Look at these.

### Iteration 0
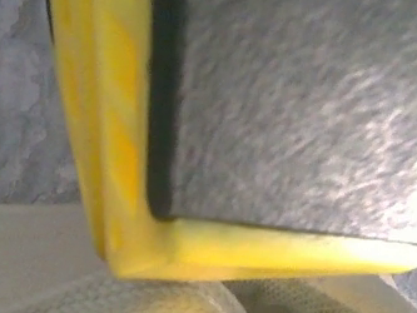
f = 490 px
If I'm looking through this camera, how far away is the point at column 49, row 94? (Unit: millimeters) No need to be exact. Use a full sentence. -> From the look of it, the point at column 49, row 94 is 165 mm from the camera.

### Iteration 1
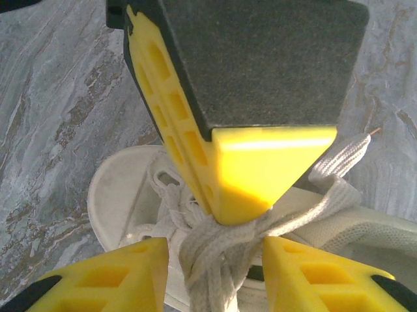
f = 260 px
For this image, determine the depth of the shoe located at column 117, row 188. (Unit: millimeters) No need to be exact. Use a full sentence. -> The shoe located at column 117, row 188 is at a depth of 166 mm.
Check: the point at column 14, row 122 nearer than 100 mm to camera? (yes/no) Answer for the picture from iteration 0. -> no
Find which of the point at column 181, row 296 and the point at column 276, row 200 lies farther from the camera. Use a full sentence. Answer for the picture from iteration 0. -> Of the two, the point at column 181, row 296 and the point at column 276, row 200, the farther is the point at column 181, row 296.
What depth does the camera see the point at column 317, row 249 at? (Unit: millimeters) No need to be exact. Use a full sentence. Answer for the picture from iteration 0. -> The scene depth at the point at column 317, row 249 is 50 mm.
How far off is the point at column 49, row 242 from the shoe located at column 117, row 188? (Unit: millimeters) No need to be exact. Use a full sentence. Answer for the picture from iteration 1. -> The 3D distance between the shoe located at column 117, row 188 and the point at column 49, row 242 comes to 119 mm.
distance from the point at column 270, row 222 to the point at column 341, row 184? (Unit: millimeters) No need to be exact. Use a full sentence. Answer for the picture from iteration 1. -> The Euclidean distance from the point at column 270, row 222 to the point at column 341, row 184 measures 38 mm.
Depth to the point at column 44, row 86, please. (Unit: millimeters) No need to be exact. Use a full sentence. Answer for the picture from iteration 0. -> The image puts the point at column 44, row 86 at a depth of 165 mm.
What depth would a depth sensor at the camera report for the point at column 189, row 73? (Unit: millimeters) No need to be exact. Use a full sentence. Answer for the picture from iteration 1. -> The point at column 189, row 73 lies at roughly 49 mm from the camera.
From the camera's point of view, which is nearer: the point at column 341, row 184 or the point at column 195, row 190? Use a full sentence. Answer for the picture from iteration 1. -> Out of the point at column 341, row 184 and the point at column 195, row 190, closest to the camera is the point at column 195, row 190.
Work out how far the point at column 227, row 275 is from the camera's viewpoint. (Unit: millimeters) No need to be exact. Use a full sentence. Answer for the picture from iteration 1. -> The distance from the camera to the point at column 227, row 275 is 93 mm.
